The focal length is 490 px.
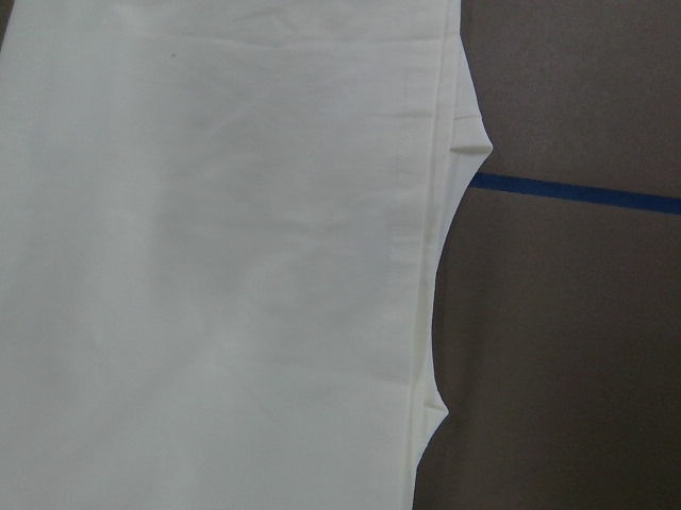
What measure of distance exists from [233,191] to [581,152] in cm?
22.0

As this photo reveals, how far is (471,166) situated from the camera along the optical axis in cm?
30.7

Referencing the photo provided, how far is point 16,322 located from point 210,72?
0.205 m

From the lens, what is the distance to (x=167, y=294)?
308mm

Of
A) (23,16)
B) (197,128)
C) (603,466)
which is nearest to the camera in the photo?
(603,466)

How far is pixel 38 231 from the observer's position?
32.1 cm

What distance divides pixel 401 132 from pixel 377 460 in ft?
0.657

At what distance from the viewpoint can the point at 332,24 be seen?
0.329 metres

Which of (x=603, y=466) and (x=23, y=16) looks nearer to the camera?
(x=603, y=466)

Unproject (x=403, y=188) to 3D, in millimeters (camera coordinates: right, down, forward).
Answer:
(39, -41, 307)

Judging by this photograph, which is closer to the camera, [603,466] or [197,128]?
[603,466]

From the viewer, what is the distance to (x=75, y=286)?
314 millimetres

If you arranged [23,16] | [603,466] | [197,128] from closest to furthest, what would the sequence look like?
1. [603,466]
2. [197,128]
3. [23,16]

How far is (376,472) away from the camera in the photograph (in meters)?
0.285

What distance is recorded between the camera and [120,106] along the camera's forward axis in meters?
0.331

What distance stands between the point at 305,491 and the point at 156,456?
92mm

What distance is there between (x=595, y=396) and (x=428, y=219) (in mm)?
142

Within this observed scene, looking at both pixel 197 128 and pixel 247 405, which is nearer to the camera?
pixel 247 405

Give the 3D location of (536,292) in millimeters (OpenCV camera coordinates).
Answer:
(117, 24, 296)

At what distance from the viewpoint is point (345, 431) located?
0.290 metres

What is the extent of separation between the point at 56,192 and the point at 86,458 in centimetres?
17.0

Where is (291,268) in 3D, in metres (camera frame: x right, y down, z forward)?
(-0.032, 0.009, 0.306)

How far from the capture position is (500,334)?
0.965 feet
